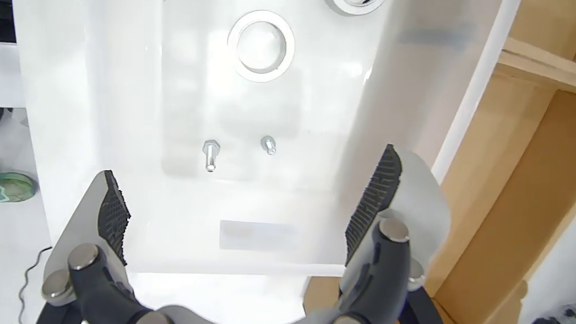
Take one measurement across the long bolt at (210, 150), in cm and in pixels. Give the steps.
True size ≈ 2.6 cm
Endpoints: (206, 168), (213, 139)
Apparent size = sqrt((213 - 206)^2 + (168 - 139)^2) = 30 px
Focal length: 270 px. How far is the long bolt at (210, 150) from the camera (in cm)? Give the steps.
Depth = focal length * true size / apparent size = 270 * 2.6 / 30 = 23.4 cm
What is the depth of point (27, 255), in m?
1.107
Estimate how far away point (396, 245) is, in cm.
7.5
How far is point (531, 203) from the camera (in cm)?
26.5
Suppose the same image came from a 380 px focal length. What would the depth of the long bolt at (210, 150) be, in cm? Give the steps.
Depth = focal length * true size / apparent size = 380 * 2.6 / 30 = 32.9 cm
